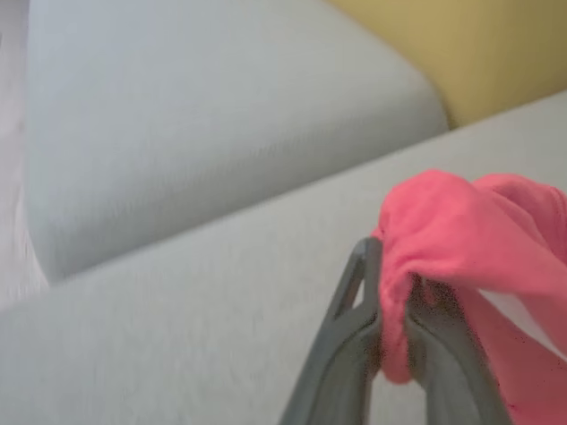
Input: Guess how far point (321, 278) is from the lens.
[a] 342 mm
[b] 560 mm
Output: a
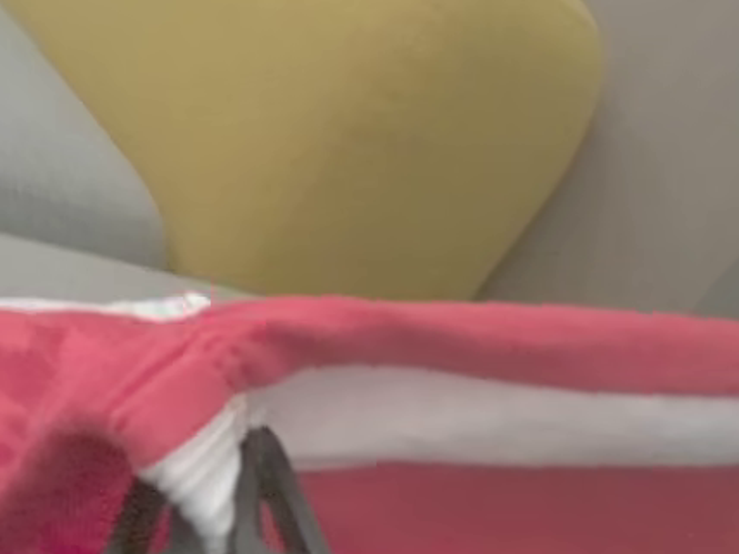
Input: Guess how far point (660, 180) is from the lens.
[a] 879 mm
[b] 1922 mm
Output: a
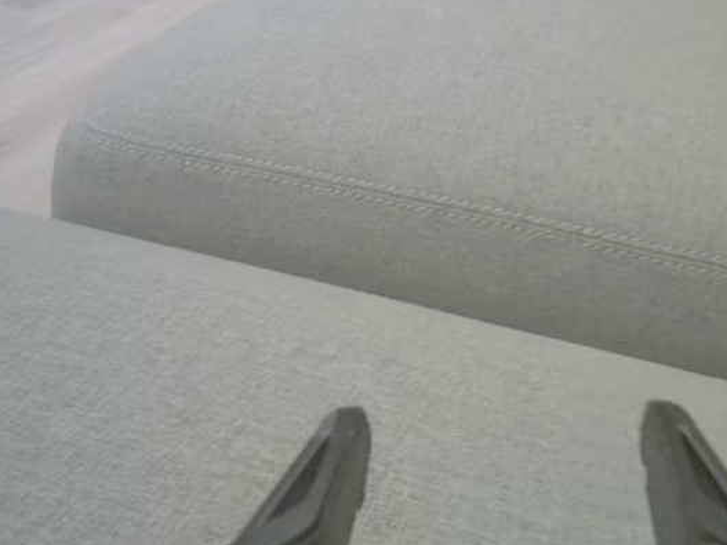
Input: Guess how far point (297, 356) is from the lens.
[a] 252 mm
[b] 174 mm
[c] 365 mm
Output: a
